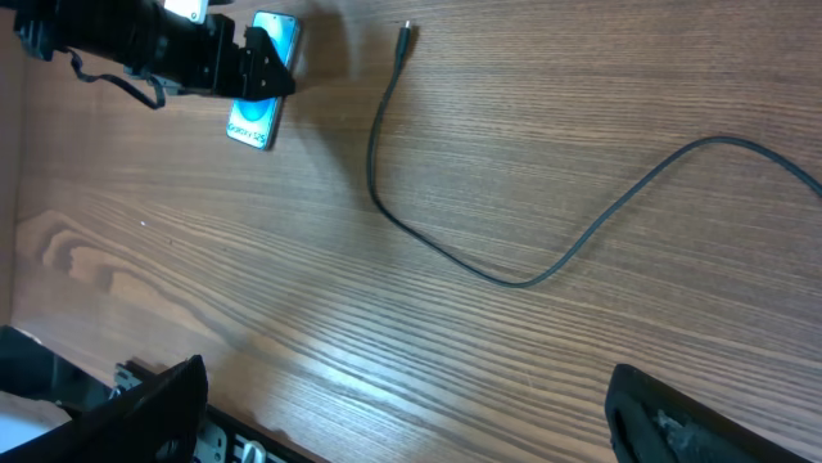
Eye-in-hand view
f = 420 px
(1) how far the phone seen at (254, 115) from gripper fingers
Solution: 434 mm
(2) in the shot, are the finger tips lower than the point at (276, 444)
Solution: no
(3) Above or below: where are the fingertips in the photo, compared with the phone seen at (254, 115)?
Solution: below
